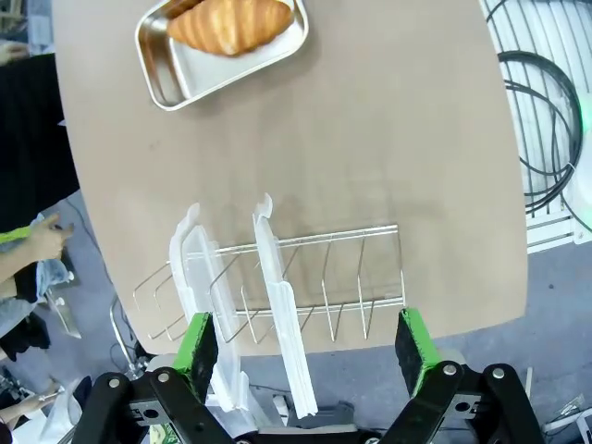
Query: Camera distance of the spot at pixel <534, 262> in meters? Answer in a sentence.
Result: Measured from the camera, the spot at pixel <534, 262> is 1.099 metres away.
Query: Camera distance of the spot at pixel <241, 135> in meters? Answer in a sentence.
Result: Measured from the camera, the spot at pixel <241, 135> is 0.371 metres away.
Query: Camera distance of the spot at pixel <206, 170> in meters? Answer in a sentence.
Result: Measured from the camera, the spot at pixel <206, 170> is 0.394 metres away.
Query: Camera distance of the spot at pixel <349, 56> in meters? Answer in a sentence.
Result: Measured from the camera, the spot at pixel <349, 56> is 0.318 metres away.
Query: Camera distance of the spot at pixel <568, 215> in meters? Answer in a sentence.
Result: Measured from the camera, the spot at pixel <568, 215> is 0.398 metres away.
